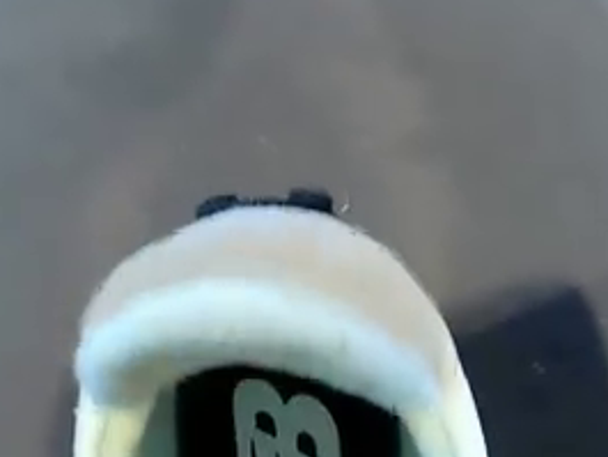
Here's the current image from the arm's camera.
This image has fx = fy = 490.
* **lens-to-surface at column 67, row 311 distance:** 16.8 cm.
* **the surface at column 315, row 53 depth:** 19.3 cm.
* **range the surface at column 492, row 301 to the surface at column 329, row 58:** 11.5 cm.
* **measured distance the surface at column 304, row 182 to the surface at column 315, row 53:** 5.8 cm.
* **Euclidean distance the surface at column 67, row 311 to the surface at column 127, row 113:** 8.2 cm.
* **the surface at column 329, row 58 distance from lens:** 19.2 cm.
* **depth at the surface at column 492, row 301:** 16.7 cm.
* **camera depth of the surface at column 283, row 97:** 18.8 cm.
